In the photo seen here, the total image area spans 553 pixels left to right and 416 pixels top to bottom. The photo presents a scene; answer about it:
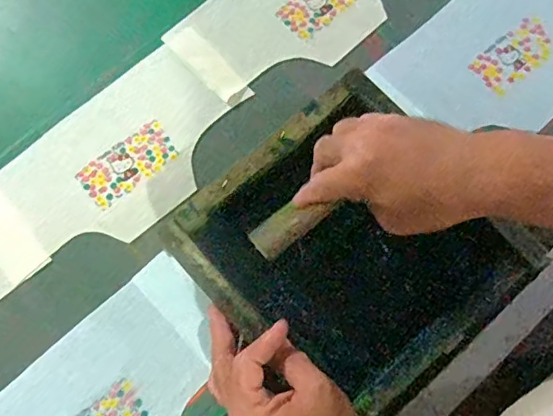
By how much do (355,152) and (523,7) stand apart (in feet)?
1.096

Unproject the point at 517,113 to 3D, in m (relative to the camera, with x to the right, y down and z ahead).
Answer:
(0.252, -0.098, 0.530)

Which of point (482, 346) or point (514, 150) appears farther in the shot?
point (482, 346)

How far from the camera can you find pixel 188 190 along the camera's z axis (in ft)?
1.748

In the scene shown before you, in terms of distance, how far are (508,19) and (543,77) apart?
7.5 centimetres

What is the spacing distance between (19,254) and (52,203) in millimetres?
59

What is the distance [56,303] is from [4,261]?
68 millimetres

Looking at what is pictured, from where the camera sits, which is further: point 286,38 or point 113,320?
point 286,38

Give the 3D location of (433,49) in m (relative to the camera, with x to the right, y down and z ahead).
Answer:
(0.169, -0.170, 0.549)

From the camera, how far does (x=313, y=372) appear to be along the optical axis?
0.406 metres

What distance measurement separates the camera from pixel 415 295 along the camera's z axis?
46.0 centimetres

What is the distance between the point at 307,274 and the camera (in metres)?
0.472

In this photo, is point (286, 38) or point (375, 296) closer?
point (375, 296)

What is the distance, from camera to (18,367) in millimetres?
501

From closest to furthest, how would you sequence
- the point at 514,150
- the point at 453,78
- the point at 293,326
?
the point at 514,150 < the point at 293,326 < the point at 453,78

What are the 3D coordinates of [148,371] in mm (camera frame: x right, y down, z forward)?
(-119, 153, 488)

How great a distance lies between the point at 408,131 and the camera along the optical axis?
37.2cm

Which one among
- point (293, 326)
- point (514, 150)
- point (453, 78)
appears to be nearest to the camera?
point (514, 150)

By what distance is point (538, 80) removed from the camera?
1.770ft

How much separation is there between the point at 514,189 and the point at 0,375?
480 mm

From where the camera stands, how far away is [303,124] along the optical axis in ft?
1.614

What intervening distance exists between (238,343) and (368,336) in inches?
4.55

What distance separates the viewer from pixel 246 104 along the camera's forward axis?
556 mm
